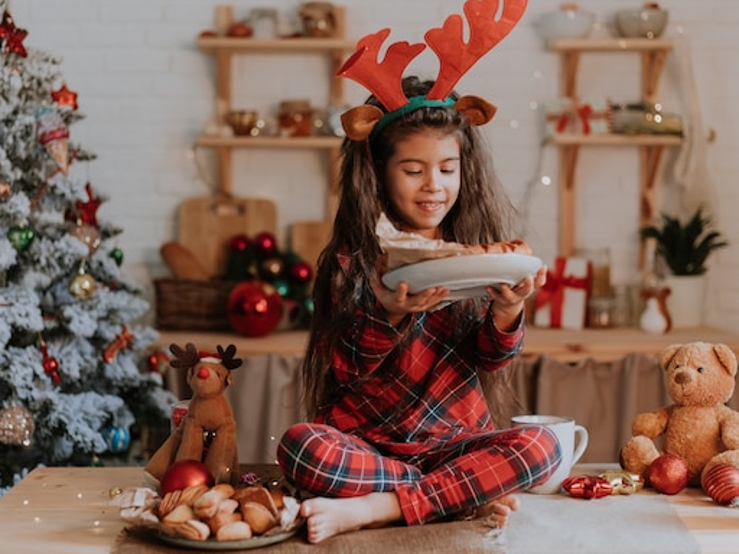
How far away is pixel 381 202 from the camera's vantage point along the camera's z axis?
2080 mm

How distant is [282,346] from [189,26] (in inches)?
43.8

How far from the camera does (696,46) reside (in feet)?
12.4

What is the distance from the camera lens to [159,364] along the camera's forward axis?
122 inches

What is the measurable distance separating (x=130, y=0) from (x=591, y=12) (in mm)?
1417

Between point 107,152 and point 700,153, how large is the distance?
1.82 meters

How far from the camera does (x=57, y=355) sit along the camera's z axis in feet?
9.18

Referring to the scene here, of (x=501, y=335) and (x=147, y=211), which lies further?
(x=147, y=211)

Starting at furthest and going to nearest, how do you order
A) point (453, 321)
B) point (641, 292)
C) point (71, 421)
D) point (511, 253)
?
point (641, 292) > point (71, 421) > point (453, 321) > point (511, 253)

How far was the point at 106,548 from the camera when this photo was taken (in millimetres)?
1710

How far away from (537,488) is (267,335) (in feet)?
4.89

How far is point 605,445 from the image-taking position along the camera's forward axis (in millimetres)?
3315

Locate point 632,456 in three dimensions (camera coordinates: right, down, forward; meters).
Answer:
(0.46, 0.31, 2.10)

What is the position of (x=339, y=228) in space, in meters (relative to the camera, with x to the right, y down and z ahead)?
(-0.05, -0.08, 2.10)

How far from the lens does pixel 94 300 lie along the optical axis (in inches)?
113

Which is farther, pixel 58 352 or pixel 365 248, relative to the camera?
pixel 58 352

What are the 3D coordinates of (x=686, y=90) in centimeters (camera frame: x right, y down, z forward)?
(98, -58, 374)

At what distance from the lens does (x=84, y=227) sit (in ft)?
9.46

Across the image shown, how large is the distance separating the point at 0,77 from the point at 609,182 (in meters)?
1.94

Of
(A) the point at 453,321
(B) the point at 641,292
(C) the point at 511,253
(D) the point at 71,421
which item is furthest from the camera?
(B) the point at 641,292

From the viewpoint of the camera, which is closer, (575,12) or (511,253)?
(511,253)

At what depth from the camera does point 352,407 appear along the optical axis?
2059mm

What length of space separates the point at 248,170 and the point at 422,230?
6.01 ft
